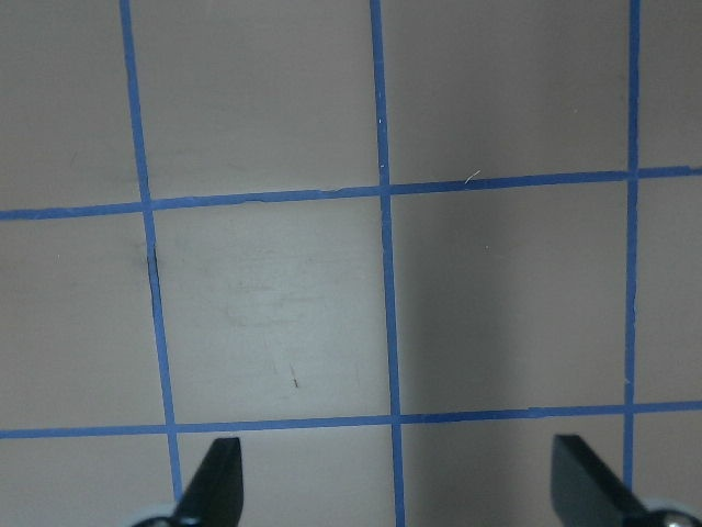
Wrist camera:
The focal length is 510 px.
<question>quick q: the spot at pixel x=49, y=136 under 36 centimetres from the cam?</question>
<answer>no</answer>
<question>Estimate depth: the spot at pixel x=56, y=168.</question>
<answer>51.2 centimetres</answer>
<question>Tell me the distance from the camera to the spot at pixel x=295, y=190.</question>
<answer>50.7 centimetres</answer>
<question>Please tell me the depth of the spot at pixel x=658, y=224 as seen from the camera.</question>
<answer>49.9 centimetres</answer>
